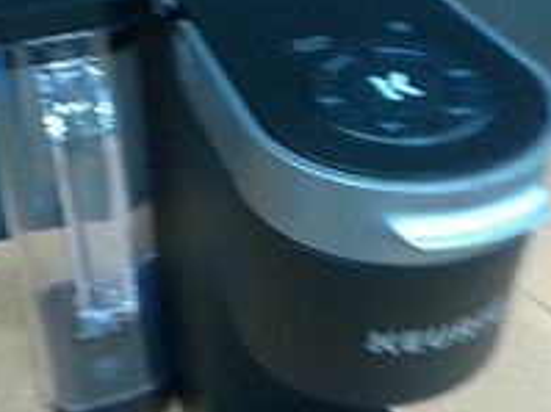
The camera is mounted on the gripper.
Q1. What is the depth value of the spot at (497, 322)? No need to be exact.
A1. 33 centimeters.

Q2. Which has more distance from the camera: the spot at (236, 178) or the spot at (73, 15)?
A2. The spot at (73, 15).

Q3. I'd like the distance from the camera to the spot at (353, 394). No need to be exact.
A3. 33 centimeters.

